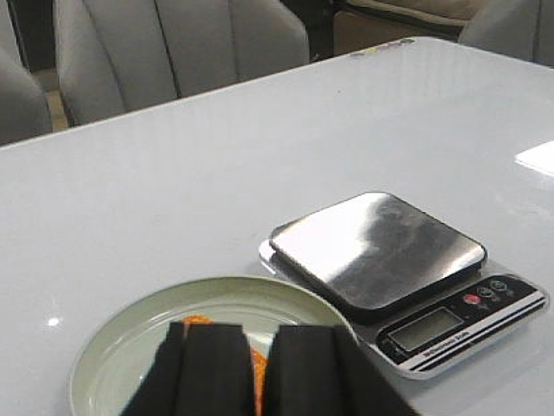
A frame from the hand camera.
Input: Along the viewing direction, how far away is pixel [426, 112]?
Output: 88.9 centimetres
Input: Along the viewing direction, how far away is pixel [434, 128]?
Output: 84.0 centimetres
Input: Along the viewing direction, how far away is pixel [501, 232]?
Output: 62.3 centimetres
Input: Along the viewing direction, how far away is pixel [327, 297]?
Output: 50.3 centimetres
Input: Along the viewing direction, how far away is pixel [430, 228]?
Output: 56.6 centimetres
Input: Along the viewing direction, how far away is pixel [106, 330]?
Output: 48.4 centimetres
